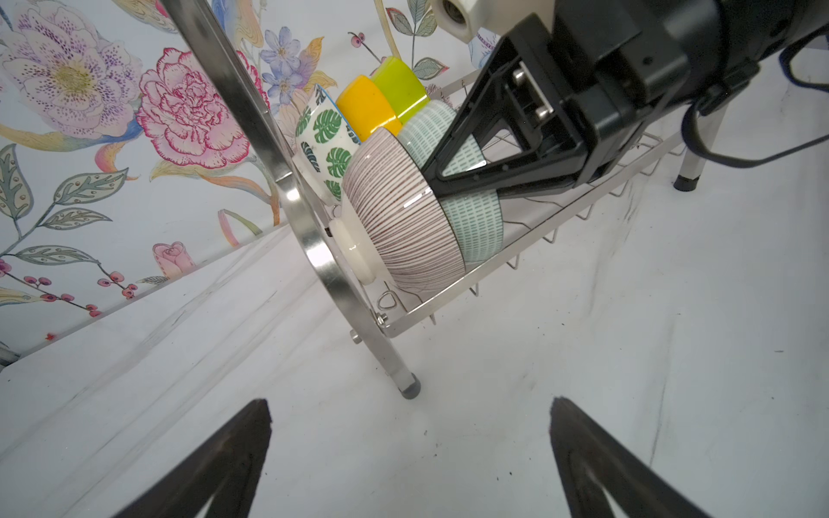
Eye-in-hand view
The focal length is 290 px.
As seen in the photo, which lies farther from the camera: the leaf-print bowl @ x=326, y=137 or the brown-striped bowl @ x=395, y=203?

the leaf-print bowl

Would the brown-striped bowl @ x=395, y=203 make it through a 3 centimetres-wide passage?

no

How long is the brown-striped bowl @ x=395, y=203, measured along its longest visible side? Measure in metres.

~0.094 metres

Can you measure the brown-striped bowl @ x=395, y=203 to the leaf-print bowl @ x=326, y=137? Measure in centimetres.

~11.9 centimetres

